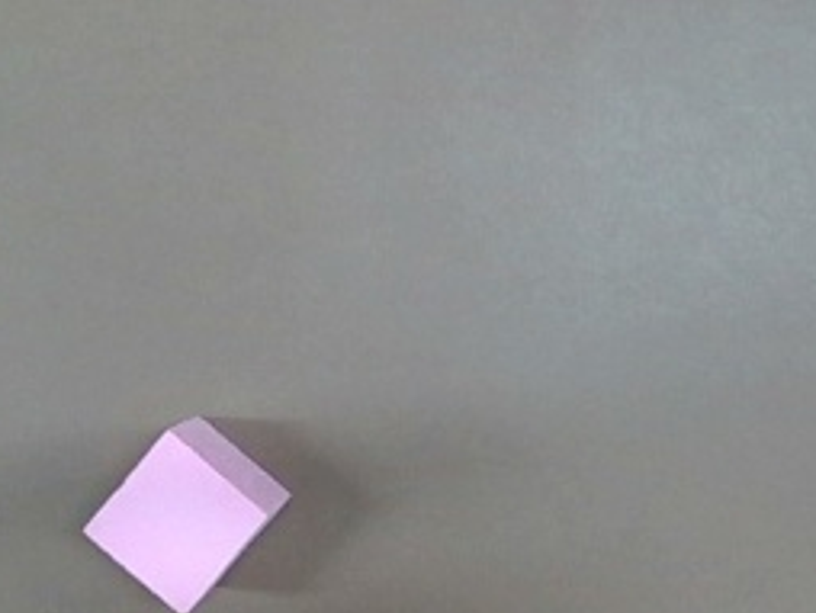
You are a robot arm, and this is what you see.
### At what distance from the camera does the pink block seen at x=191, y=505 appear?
0.547 m

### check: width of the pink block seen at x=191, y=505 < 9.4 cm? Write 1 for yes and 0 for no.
1

